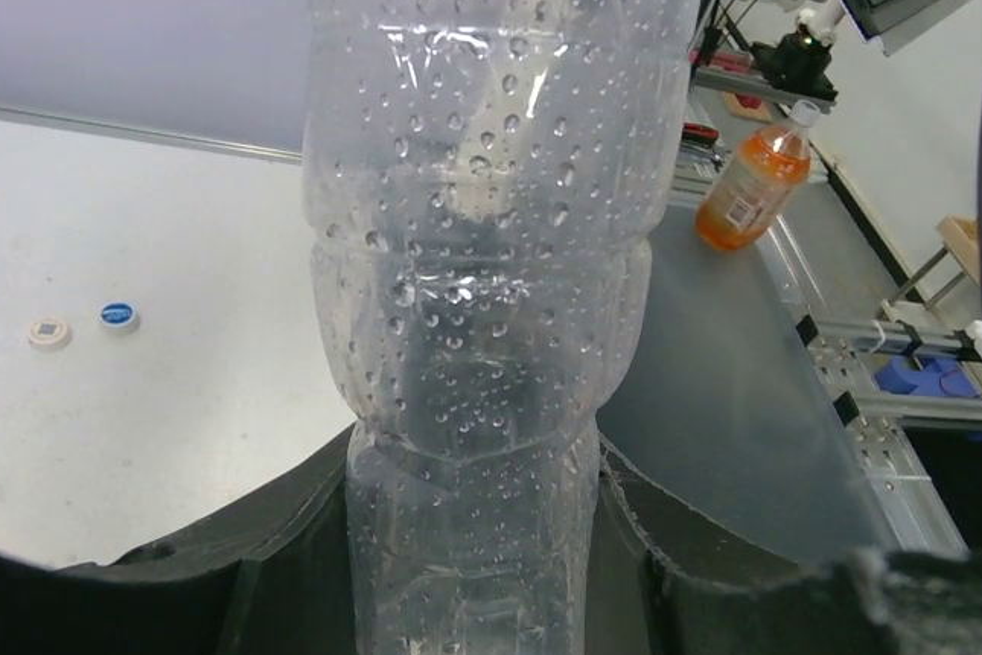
**Moving sideways at a steady speed, the orange bottle located at (768, 168) would exit the picture quickest by heading which way, right or left?**
right

**Tapping the white cap located at (803, 115) on its left edge sends it which way, away from the centre or toward the centre of the image?**
away from the centre

**Suppose the planner flips the frame vertically. Which side, left or right, holds the orange bottle located at (768, 168)?**
right

